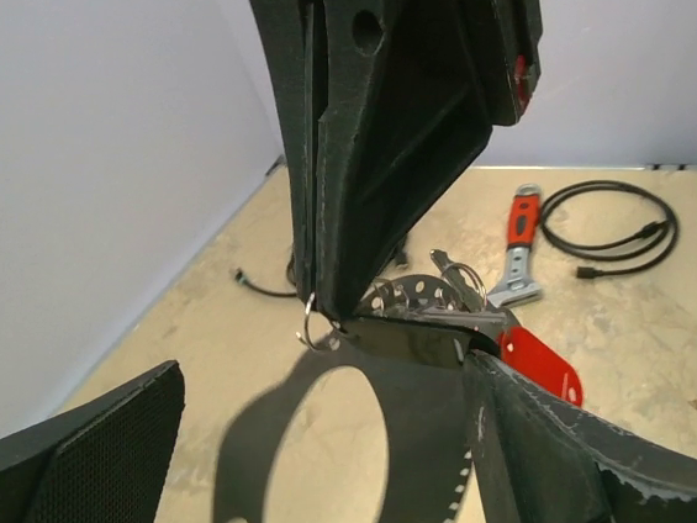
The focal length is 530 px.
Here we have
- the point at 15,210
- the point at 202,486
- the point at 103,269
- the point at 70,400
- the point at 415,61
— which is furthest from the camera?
the point at 103,269

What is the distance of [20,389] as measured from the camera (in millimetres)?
679

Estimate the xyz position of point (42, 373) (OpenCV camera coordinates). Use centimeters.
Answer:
(-40.6, 14.8, 70.1)

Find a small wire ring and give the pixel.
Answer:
(320, 333)

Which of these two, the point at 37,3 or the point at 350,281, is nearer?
the point at 350,281

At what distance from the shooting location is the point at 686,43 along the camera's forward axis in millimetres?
624

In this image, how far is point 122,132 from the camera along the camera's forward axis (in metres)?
0.773

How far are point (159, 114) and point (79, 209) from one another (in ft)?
0.644

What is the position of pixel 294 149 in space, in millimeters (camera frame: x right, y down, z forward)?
(-15, -30, 145)

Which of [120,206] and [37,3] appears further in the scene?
[120,206]

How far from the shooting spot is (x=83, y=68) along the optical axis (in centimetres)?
71.7

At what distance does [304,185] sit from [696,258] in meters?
0.564

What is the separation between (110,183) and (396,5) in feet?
2.405

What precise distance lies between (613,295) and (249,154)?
683 millimetres

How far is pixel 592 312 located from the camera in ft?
1.794

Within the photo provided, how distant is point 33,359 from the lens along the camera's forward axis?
692 mm

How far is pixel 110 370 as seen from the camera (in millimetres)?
720

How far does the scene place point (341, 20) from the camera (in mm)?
123
